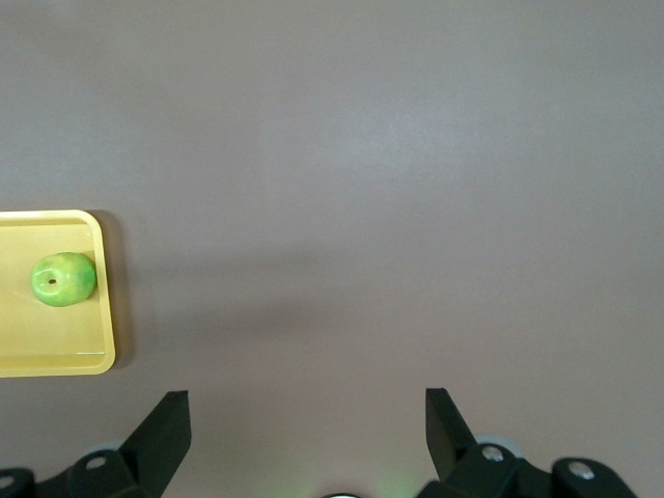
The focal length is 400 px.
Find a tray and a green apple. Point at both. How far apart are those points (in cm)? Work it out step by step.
Tray: at (45, 339), depth ≈ 65.7 cm
Green apple: at (63, 279), depth ≈ 57.5 cm
Offset across the image ≈ 13.7 cm
Depth offset = 65.7 − 57.5 = 8.2 cm
Distance = √(offset across the image² + depth offset²) = √(13.7² + 8.2²) = 16.0 cm
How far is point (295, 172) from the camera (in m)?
0.62
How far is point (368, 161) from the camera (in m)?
0.62
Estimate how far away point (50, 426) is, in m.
0.68
